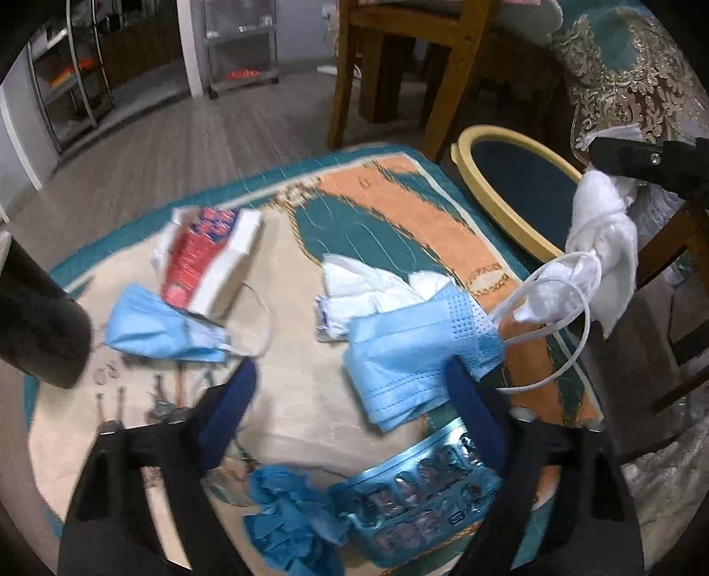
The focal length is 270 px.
Judging by depth only, is the spot at pixel <536, 148> nearer to the viewer than the spot at pixel <370, 138>? True or false? -> true
Which is further off, the spot at pixel <130, 218> or the spot at pixel <219, 360>? -> spot at pixel <130, 218>
The spot at pixel <208, 200> — depth? (Unit: centimetres) -> 22.0
which is nearer, the spot at pixel <288, 77> or the spot at pixel <460, 404> -> spot at pixel <460, 404>
